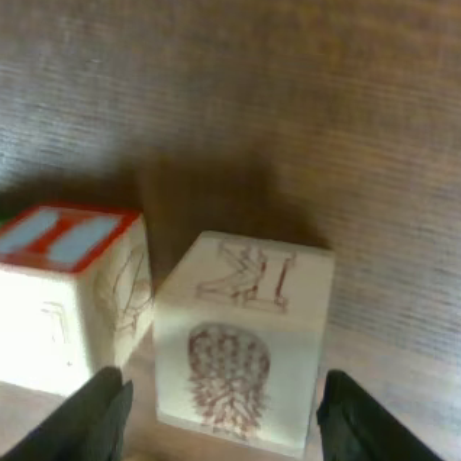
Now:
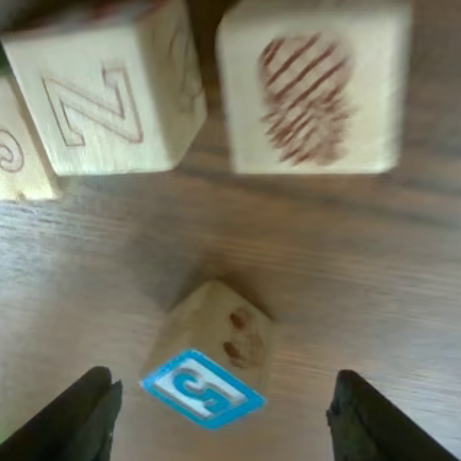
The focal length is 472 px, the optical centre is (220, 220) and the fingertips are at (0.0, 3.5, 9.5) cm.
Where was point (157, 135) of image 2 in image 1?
[87, 369]
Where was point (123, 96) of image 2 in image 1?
[59, 332]
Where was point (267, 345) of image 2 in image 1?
out of view
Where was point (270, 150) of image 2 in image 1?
[192, 404]
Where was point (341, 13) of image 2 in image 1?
[263, 323]
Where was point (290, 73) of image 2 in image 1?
[216, 352]
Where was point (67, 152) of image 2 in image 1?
[0, 363]
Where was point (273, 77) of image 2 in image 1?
[201, 350]
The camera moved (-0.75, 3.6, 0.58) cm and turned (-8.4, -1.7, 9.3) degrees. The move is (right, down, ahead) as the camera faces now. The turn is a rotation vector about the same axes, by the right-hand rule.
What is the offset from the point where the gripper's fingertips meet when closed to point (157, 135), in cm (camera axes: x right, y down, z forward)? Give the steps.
Same point in image 1: (87, 369)
Lens distortion: small
With the camera's turn undone = (87, 369) rotated by (8.4, 1.7, -9.3) degrees = (126, 313)
Shift in y = 313 - 135 = 178 px
Pixels from centre = 313 - 220 = 93 px
Depth = (focal length * move down - pixels from centre * move ahead) / shift = (472 * 3.6 - 93 * 0.58) / 178 = (1699.2 - 53.94) / 178 = 1645.26 / 178 = 9.2 cm
Right of the camera = (x - centre x) * depth / focal length = (157 - 220) * 9.2 / 472 = -1.2 cm
Down from the camera = (y - centre y) * depth / focal length = (135 - 220) * 9.2 / 472 = -1.7 cm
From the fingertips = (right, down, depth) - fingertips = (-1.2, -1.7, 9.2) - (0.0, 3.5, 9.5) = (-1.2, -5.2, -0.3) cm
Between the fingers? no
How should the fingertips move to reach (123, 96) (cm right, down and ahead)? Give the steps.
Same point in image 1: (59, 332)
Lens distortion: small
With the camera's turn undone = (59, 332) rotated by (8.4, 1.7, -9.3) degrees = (92, 283)
Shift in y = 283 - 96 = 187 px
Pixels from centre = 283 - 220 = 63 px
Depth = (focal length * move down - pixels from centre * move ahead) / shift = (472 * 3.6 - 63 * 0.58) / 187 = (1699.2 - 36.54) / 187 = 1662.66 / 187 = 8.9 cm
Right of the camera = (x - centre x) * depth / focal length = (123 - 220) * 8.9 / 472 = -1.8 cm
Down from the camera = (y - centre y) * depth / focal length = (96 - 220) * 8.9 / 472 = -2.3 cm
From the fingertips = (right, down, depth) - fingertips = (-1.8, -2.3, 8.9) - (0.0, 3.5, 9.5) = (-1.8, -5.8, -0.6) cm
Between the fingers? no
